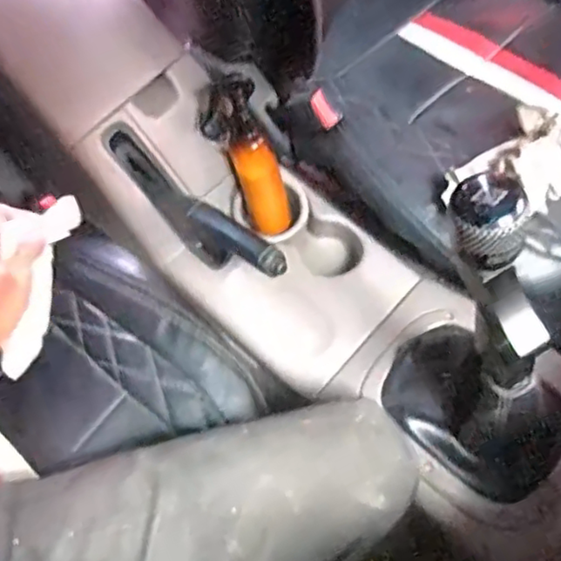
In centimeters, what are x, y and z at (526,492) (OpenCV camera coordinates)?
(22.5, 19.4, 56.9)

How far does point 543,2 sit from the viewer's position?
799 mm

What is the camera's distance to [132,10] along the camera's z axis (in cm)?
64.2

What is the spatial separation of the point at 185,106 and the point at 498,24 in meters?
0.44

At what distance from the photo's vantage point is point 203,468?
50.8cm

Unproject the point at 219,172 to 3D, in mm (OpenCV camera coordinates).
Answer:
(-72, -128, 732)

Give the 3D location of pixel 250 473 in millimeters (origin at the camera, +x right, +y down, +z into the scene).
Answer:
(-24, 155, 503)

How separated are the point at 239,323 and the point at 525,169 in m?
0.35

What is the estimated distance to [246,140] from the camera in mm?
683

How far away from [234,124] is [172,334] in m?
0.25

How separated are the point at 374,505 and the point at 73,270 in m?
0.38

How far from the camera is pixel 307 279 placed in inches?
27.79

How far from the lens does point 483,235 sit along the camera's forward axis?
31.0cm

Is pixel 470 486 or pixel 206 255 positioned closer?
pixel 470 486

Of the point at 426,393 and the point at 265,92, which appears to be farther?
the point at 265,92

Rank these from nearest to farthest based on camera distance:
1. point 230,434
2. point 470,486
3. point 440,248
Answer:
point 230,434 → point 470,486 → point 440,248

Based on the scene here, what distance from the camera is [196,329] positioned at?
0.63m

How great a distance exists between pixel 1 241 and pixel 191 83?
10.69 inches

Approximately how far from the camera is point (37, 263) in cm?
57.6

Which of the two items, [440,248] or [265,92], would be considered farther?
[265,92]

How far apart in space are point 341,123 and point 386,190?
4.43 inches

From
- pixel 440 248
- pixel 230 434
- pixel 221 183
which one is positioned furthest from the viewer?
pixel 221 183

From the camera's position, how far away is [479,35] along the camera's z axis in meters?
0.80
